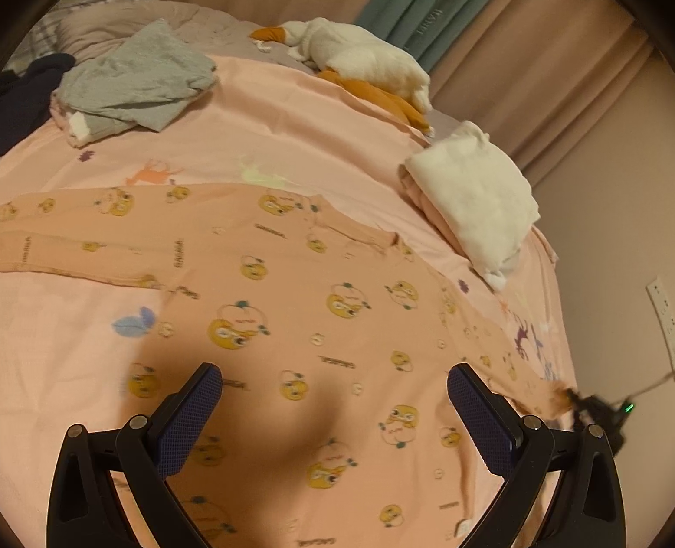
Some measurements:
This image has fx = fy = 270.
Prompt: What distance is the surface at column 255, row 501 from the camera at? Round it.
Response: About 13 centimeters

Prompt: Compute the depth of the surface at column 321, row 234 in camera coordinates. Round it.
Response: About 31 centimeters

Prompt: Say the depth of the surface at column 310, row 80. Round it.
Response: About 39 centimeters

